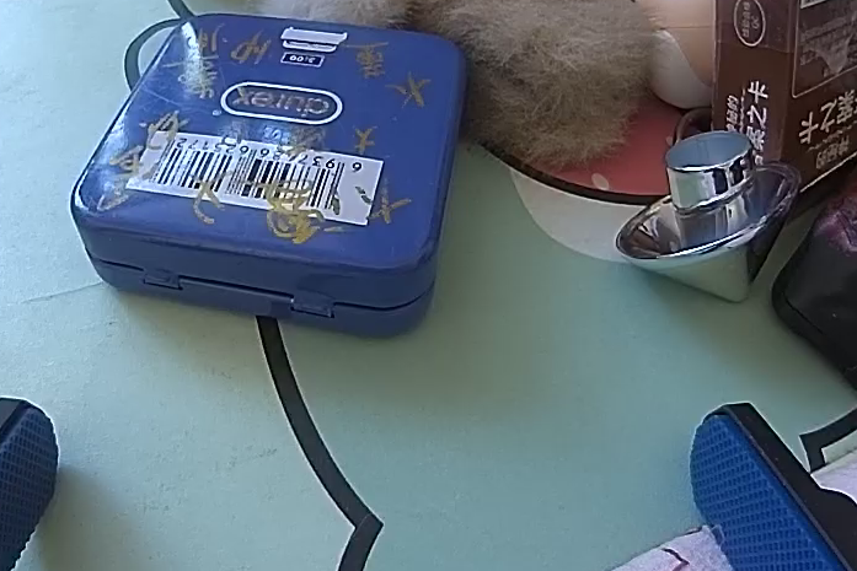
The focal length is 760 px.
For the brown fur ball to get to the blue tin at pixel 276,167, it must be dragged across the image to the left.
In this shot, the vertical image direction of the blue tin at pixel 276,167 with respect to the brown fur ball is down.
